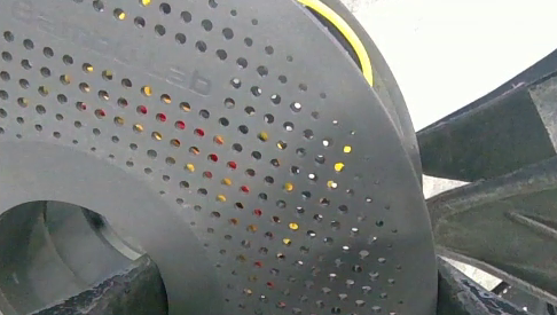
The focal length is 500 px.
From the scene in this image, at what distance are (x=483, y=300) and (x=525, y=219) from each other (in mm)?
54

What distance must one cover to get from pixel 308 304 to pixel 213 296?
0.025 m

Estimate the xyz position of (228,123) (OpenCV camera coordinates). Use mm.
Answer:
(-11, -7, 112)

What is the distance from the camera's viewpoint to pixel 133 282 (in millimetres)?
114

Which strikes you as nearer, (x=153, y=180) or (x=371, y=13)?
(x=153, y=180)

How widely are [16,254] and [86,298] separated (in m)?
0.055

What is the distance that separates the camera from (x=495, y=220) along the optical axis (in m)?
0.147

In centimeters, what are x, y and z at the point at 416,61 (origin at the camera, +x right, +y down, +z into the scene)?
(10.5, -7.2, 37.5)

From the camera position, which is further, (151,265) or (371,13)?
(371,13)

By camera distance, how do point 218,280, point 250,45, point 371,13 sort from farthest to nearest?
point 371,13 > point 218,280 > point 250,45

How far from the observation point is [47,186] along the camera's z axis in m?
0.125

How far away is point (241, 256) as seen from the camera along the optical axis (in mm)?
123

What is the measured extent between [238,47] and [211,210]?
0.038 meters

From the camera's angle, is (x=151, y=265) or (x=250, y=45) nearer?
(x=250, y=45)

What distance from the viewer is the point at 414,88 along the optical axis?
1.228ft

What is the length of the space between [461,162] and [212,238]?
0.109 meters

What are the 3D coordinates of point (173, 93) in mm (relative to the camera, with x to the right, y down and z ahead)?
(-22, -13, 110)

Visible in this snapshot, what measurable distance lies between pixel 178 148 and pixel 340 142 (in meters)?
0.036

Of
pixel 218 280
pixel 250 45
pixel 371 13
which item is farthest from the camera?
pixel 371 13

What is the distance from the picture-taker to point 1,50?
0.112 metres

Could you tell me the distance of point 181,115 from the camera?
0.111m

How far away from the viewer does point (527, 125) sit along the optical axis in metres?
0.173

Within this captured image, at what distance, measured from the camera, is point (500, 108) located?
17.3cm
